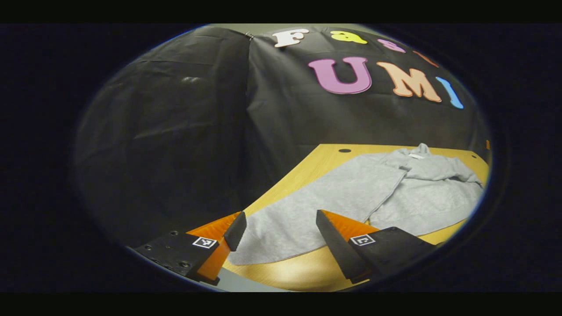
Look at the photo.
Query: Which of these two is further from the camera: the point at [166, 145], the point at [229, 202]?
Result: The point at [229, 202].
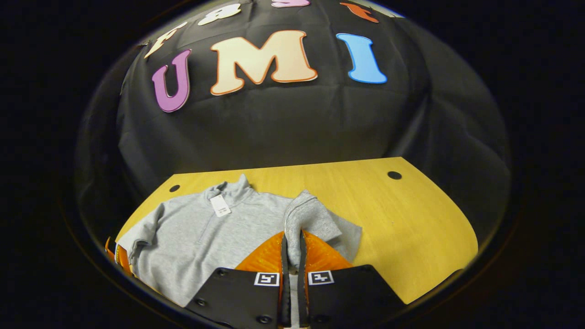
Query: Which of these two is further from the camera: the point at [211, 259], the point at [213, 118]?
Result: The point at [213, 118].
